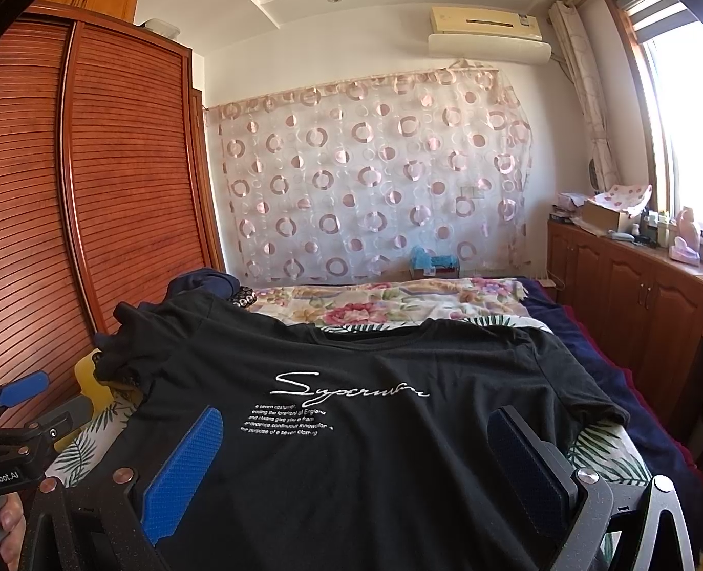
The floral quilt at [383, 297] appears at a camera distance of 55.0 in.
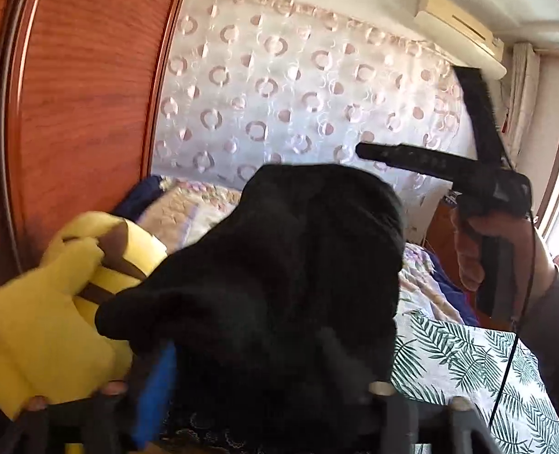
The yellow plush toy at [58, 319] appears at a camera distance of 8.6 in.
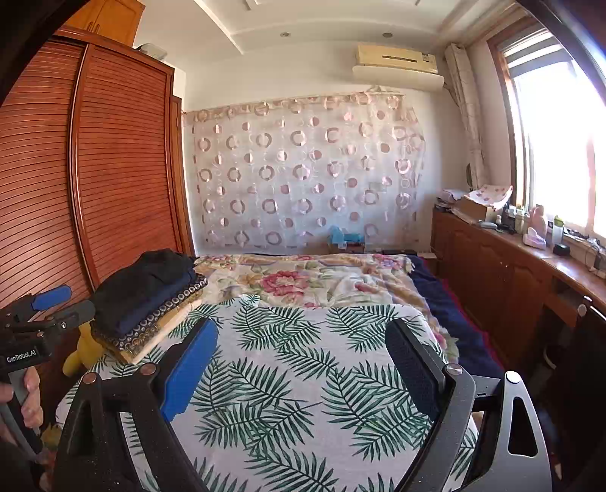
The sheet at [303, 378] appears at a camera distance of 13.8 in.
